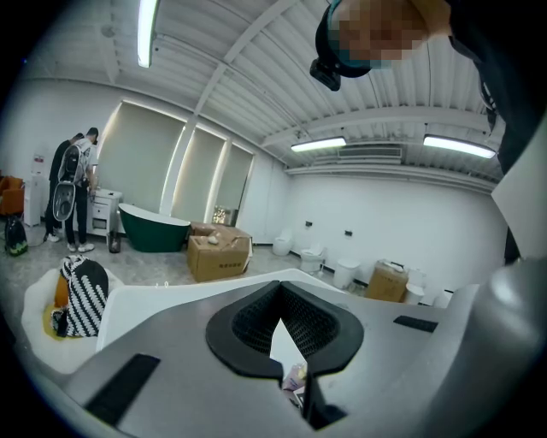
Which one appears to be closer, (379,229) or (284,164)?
(379,229)

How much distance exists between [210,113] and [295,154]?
92.60 inches

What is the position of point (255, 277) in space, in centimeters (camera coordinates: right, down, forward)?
(-15.6, 46.7, 96.0)

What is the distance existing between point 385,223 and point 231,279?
3.15m

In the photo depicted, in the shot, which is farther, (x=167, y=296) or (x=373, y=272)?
(x=373, y=272)

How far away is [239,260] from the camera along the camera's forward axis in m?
1.85

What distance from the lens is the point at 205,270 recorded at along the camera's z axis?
1.51 meters

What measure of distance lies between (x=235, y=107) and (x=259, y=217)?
272.4 centimetres

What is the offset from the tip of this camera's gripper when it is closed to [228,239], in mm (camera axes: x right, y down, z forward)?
(-687, 247, 1709)

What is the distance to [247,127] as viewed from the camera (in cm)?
261.9

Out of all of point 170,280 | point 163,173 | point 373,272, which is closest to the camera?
point 170,280

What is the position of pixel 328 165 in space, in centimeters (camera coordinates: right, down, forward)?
(130.3, -129.1, 286.4)

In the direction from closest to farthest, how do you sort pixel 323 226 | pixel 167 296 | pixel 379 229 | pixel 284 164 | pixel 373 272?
pixel 167 296 < pixel 373 272 < pixel 379 229 < pixel 323 226 < pixel 284 164

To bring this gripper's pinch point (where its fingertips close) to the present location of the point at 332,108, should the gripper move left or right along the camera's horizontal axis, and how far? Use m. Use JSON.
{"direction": "right", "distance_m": 0.866}

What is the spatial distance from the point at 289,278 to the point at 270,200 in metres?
2.85

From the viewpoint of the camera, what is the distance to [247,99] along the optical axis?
1.74 meters

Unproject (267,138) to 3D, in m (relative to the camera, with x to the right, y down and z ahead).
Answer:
(-0.191, -1.982, 2.865)

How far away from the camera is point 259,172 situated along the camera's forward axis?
11.331 feet

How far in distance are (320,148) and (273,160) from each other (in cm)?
146.7

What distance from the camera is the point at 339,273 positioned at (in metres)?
2.18

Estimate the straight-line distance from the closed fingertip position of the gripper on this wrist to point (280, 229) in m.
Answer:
4.11

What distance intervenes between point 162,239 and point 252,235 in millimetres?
2235

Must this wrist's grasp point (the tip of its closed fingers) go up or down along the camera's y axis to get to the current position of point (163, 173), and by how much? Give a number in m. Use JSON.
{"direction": "up", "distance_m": 0.967}

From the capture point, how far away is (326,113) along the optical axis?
1699mm

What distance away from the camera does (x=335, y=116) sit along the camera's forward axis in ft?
5.40

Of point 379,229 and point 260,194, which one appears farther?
point 260,194

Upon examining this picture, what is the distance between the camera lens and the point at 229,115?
220.1 centimetres
